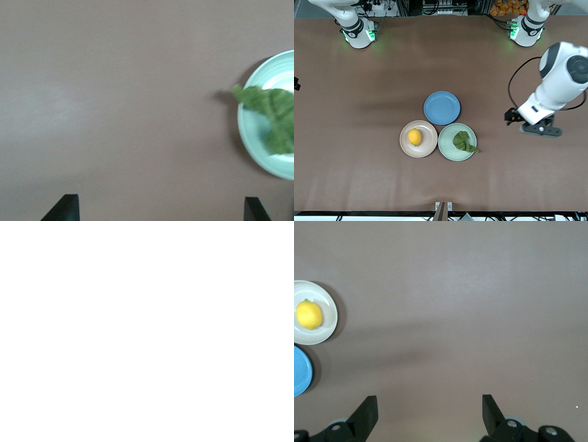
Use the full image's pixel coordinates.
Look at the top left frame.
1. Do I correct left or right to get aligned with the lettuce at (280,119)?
right
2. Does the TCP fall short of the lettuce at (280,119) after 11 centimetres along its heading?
Yes
